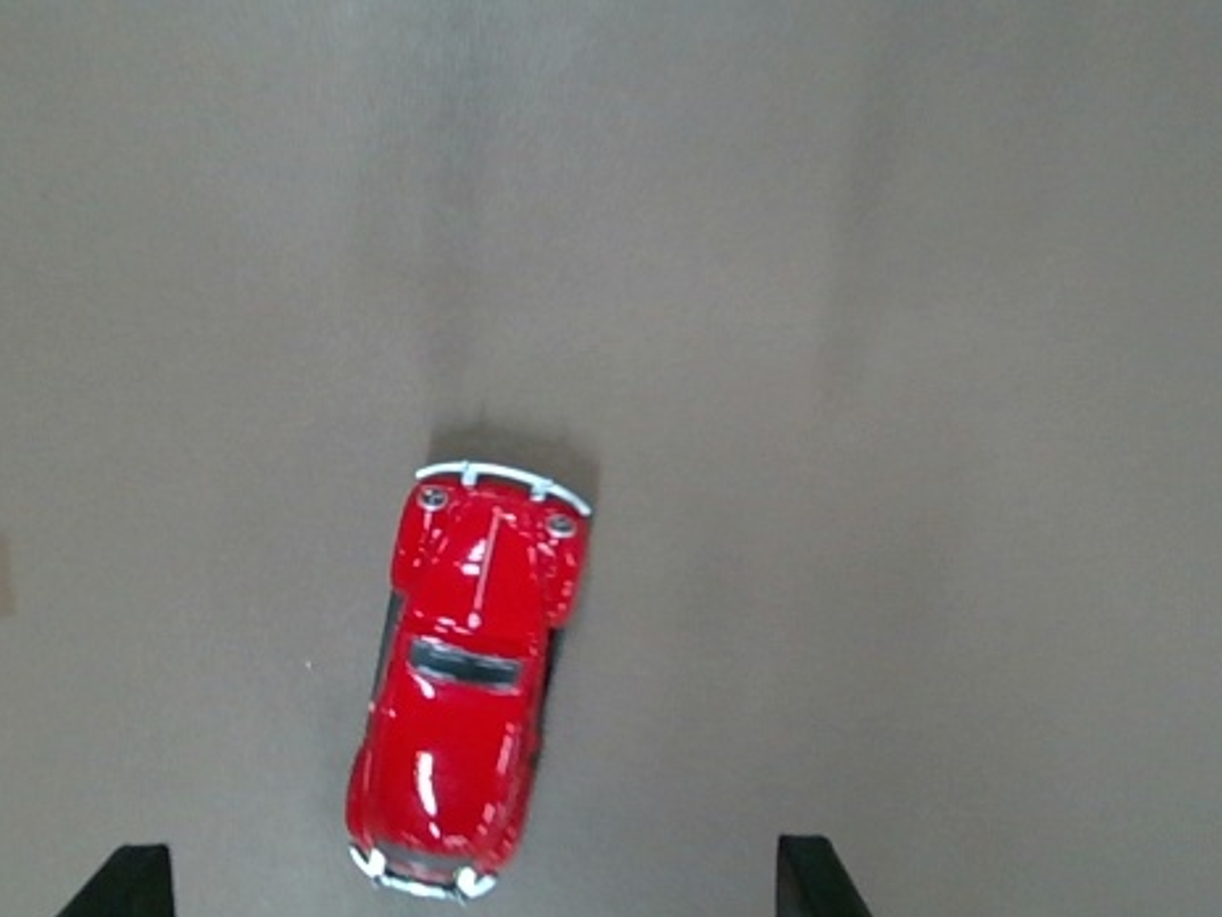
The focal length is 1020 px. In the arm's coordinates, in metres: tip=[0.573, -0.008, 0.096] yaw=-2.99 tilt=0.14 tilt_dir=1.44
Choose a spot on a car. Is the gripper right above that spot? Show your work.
Car: pixel (467, 683)
Going straight down, the gripper lands at: (512, 672)
Gap right in the picture: about -0.010 m
Gap up in the picture: about -0.002 m
Picture right, in the arm's axes = (cos(yaw), sin(yaw)) = (cos(-2.99), sin(-2.99)) = (-0.989, -0.151)
Picture up, in the arm's axes = (-sin(yaw), cos(yaw)) = (0.151, -0.989)
Move = gap right * picture right + gap up * picture up = -0.010 * (-0.989, -0.151) + (-0.002) * (0.151, -0.989) = (0.010, 0.003) m
Target = tip + move = (0.573, -0.008) + (0.010, 0.003) = (0.583, -0.005) m
Distance to move = sqrt(0.010^2 + 0.003^2) = 0.010 m
Lined up (within 0.02 m)? 0.010 < 0.02, so yes
